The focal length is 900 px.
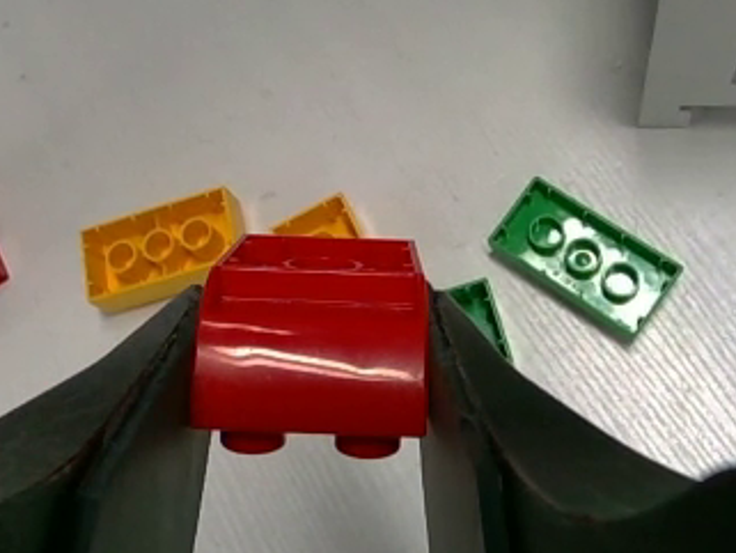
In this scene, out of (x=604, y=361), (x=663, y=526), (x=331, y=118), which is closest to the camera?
(x=663, y=526)

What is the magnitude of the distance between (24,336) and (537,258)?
8.52 inches

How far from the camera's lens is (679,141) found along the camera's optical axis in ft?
1.138

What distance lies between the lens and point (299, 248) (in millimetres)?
153

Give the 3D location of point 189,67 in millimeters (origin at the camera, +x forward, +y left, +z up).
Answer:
(402, 81, 95)

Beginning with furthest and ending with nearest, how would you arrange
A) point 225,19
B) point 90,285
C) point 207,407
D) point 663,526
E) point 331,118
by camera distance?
point 225,19 > point 331,118 > point 90,285 > point 207,407 > point 663,526

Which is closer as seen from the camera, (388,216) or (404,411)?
(404,411)

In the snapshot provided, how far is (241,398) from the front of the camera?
0.120 metres

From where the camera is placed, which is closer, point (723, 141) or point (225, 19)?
point (723, 141)

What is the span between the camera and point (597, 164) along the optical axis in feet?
1.152

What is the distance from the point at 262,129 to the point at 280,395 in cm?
27.9

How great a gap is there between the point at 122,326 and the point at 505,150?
0.173 m

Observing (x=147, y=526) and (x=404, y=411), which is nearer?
(x=147, y=526)

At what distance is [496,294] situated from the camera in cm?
34.5

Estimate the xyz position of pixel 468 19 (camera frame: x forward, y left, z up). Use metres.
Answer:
(0.380, -0.043, 0.110)

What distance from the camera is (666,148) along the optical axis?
347 mm

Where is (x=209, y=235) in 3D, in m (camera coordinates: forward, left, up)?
(0.352, 0.062, 0.016)

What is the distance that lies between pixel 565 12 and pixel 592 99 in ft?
0.140

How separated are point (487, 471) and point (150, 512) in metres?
0.041

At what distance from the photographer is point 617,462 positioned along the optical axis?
82 millimetres

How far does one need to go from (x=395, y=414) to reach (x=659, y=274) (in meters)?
0.233

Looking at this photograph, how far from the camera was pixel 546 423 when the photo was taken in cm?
9.3

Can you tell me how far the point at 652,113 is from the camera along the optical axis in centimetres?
33.9
